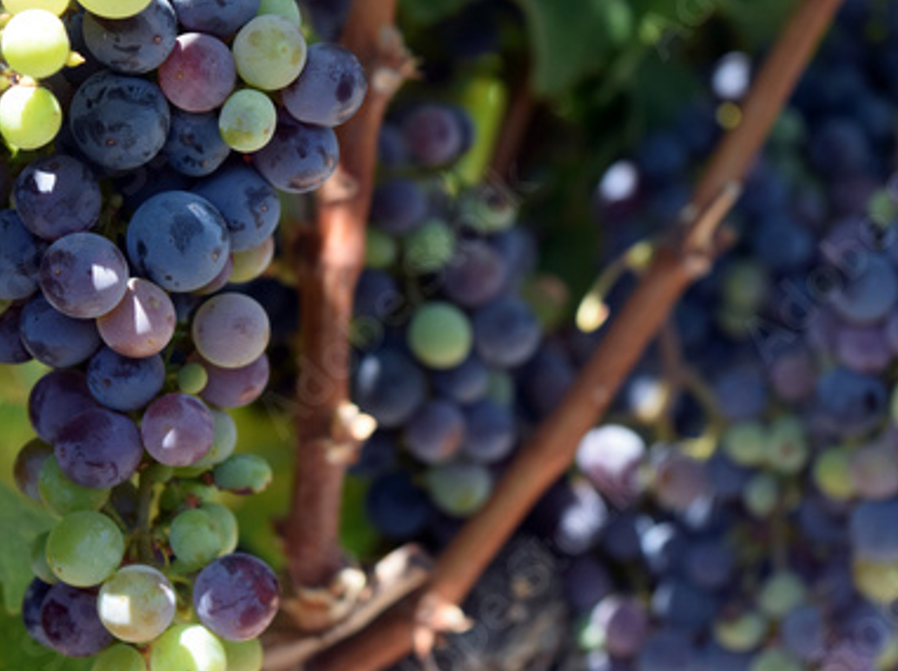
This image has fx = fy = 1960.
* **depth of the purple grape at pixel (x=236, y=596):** 30.1 cm.
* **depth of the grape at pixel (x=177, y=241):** 28.9 cm.
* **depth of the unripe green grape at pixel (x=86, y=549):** 29.5 cm.
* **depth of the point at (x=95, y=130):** 28.8 cm.
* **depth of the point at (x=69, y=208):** 28.9 cm.
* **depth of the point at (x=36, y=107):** 28.2 cm.
